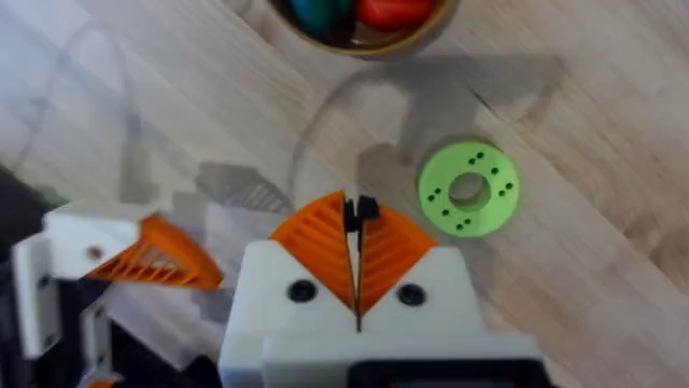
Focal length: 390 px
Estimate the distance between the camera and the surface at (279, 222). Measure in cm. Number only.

40.1

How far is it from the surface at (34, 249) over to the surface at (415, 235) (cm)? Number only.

20.7

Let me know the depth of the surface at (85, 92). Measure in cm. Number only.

38.5

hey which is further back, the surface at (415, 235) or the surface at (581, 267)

surface at (581, 267)

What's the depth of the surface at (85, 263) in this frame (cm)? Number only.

22.8

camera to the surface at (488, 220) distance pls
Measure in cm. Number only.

35.8

